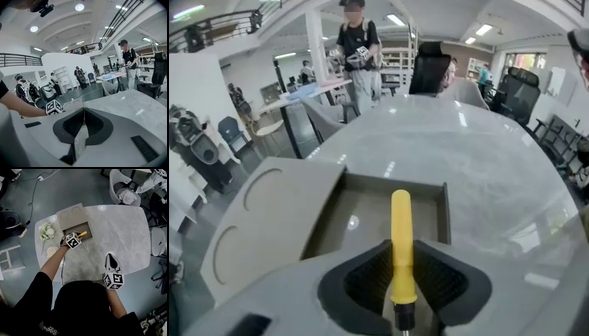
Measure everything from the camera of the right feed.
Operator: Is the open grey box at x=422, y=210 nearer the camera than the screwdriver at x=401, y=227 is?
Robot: no
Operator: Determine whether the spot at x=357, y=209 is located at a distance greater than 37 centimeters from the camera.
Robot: no
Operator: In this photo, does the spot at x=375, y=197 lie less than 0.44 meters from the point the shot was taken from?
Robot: yes
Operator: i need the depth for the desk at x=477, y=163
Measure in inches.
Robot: about 8.8 inches
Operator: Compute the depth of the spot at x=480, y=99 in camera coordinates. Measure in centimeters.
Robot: about 92.5 centimeters
